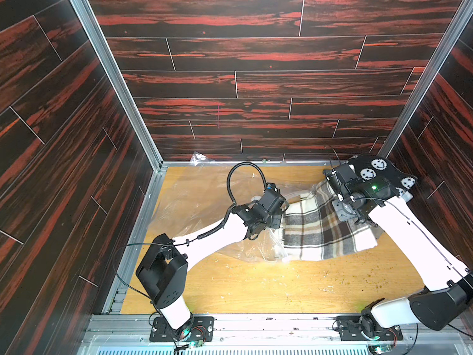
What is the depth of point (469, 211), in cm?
72.6
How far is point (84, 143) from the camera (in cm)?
74.3
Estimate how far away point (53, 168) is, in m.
0.631
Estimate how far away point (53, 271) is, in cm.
62.9
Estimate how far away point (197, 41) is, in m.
0.781
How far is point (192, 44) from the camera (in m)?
0.793
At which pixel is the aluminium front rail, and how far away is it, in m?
(232, 335), 0.744 m
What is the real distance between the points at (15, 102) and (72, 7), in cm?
38.8
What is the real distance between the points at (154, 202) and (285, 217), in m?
0.620
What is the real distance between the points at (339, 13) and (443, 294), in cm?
80.1
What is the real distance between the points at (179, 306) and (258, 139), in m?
0.800
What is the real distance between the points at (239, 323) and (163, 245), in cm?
48.4
